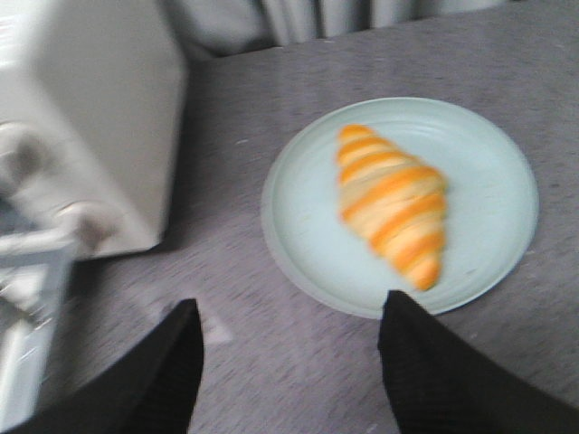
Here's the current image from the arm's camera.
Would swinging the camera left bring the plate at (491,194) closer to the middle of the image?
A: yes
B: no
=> B
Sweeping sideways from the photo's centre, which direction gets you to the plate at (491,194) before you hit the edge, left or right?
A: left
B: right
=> B
